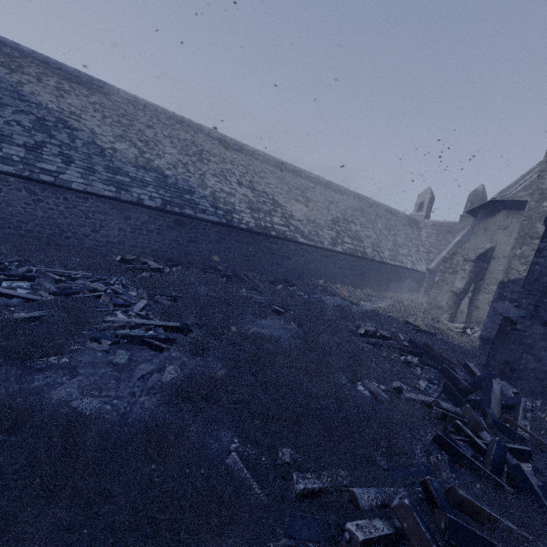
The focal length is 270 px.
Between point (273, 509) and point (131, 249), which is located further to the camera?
point (131, 249)

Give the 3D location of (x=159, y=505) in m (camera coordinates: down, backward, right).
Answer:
(2.06, -2.42, -1.01)

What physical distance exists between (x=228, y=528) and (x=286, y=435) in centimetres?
110

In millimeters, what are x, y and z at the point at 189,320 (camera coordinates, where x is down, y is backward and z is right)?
(1198, -6906, -2126)

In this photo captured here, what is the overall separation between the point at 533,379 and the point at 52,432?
33.7ft

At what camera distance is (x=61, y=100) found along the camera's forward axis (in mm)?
13062

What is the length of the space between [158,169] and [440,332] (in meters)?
15.3

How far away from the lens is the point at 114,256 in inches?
438

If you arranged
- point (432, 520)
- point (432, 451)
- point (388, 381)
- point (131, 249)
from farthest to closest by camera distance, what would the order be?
1. point (131, 249)
2. point (388, 381)
3. point (432, 451)
4. point (432, 520)

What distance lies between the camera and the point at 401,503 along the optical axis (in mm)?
2584

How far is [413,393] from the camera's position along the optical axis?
557 cm

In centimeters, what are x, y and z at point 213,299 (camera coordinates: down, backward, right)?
(84, -881, -194)

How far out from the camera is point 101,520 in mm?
2244

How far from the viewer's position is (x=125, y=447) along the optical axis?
9.07 feet

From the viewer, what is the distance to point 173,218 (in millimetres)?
13273

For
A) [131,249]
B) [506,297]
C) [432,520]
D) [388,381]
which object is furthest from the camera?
[131,249]

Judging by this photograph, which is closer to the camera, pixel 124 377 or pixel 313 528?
pixel 313 528

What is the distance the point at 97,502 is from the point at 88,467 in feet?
1.39

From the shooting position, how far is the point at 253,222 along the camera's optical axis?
625 inches

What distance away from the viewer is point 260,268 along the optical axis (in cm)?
1653

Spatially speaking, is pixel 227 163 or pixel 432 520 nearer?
pixel 432 520

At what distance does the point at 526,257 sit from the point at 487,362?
4902 millimetres

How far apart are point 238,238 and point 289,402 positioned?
480 inches
